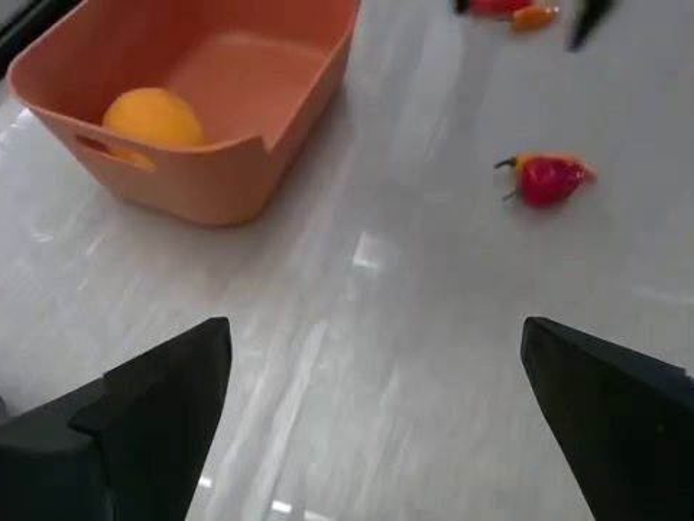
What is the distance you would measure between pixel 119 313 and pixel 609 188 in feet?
1.003

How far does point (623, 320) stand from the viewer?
253 millimetres

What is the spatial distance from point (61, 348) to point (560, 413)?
0.245 metres

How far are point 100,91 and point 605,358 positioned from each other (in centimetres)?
31.8

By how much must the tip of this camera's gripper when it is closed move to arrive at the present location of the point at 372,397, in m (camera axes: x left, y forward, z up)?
(-0.005, 0.122, -0.047)

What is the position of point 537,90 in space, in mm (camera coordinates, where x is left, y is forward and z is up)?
(-141, 352, 127)

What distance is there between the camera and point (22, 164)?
12.23 inches

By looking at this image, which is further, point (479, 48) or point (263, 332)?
point (479, 48)

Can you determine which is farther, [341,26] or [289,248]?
[341,26]

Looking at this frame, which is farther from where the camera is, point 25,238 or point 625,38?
point 625,38

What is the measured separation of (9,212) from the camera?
289 mm

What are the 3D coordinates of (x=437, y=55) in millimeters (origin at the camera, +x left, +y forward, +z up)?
(-71, 373, 162)

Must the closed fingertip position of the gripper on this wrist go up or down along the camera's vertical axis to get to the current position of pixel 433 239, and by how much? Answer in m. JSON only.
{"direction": "up", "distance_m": 0.032}

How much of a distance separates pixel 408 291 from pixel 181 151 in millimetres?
138

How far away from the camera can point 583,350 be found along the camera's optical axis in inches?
3.40

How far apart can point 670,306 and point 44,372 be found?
1.099ft

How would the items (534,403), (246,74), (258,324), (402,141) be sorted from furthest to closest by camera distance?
(246,74)
(402,141)
(258,324)
(534,403)

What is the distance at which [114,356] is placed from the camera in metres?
0.240

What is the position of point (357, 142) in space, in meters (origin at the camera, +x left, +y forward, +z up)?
(-0.007, 0.323, 0.081)

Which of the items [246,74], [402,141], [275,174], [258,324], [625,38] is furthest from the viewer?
[625,38]

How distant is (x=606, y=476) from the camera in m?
0.080

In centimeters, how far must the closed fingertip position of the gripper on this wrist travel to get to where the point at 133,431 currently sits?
5.8

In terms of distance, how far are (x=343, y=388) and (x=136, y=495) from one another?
172 millimetres

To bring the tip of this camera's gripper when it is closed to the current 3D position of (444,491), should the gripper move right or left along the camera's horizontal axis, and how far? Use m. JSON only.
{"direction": "right", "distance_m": 0.036}

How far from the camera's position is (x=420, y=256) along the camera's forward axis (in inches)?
10.80

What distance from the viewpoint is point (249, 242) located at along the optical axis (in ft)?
0.915

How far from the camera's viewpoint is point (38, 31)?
382 mm
